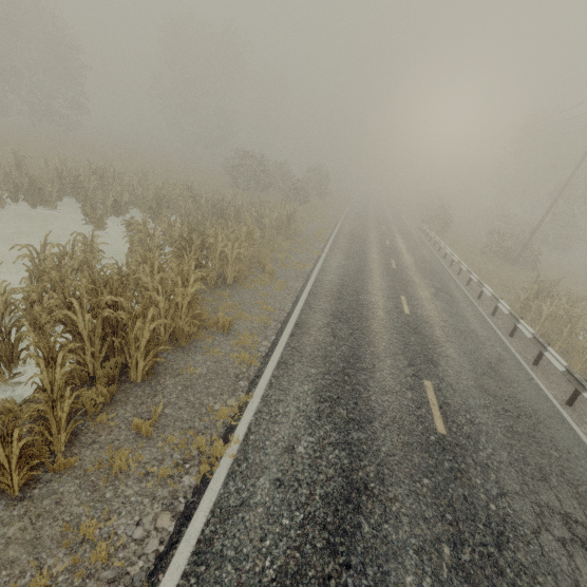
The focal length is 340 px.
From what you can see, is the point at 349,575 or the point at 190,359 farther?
the point at 190,359

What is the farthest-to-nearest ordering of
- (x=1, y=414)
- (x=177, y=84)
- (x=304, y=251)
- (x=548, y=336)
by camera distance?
1. (x=177, y=84)
2. (x=304, y=251)
3. (x=548, y=336)
4. (x=1, y=414)

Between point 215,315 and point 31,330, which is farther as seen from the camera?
point 215,315

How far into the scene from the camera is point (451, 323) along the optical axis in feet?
40.1

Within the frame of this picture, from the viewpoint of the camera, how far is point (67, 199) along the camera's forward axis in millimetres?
17095

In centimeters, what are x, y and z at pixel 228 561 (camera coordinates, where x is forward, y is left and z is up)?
(391, 75, -308)

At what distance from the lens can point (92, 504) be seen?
14.0 feet

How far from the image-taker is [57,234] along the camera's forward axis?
13.7m

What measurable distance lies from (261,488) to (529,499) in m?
4.49

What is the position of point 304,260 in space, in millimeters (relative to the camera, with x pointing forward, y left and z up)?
(16025, -503, 1589)

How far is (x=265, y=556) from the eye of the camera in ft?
13.2

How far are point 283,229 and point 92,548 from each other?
1763cm

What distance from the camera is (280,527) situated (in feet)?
14.3

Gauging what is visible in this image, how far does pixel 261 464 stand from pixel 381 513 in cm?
184

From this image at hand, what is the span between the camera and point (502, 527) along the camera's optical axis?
201 inches

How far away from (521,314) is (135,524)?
17.1 metres

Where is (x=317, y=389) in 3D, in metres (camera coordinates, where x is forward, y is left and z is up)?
(7.10, -0.49, -1.99)

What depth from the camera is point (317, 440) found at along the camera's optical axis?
5.81 metres

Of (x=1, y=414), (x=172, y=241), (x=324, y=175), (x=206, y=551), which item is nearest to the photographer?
(x=206, y=551)

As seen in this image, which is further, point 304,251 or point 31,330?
point 304,251

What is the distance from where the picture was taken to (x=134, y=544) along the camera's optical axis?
3983mm
